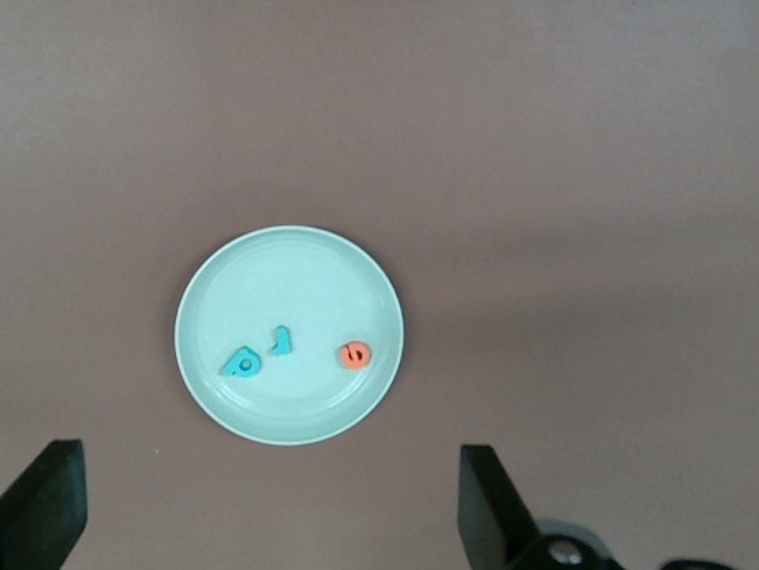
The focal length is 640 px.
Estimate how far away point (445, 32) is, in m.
0.545
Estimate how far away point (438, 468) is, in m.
0.607
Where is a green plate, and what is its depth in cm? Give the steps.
Pixel: (284, 277)
Endpoints: (175, 336), (404, 336)
Size in pixels = 404 - 175 = 229 px
Real size ≈ 19.9 cm
Depth = focal length * real size / size in pixels = 640 * 19.9 / 229 = 55.6 cm
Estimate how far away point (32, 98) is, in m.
0.533
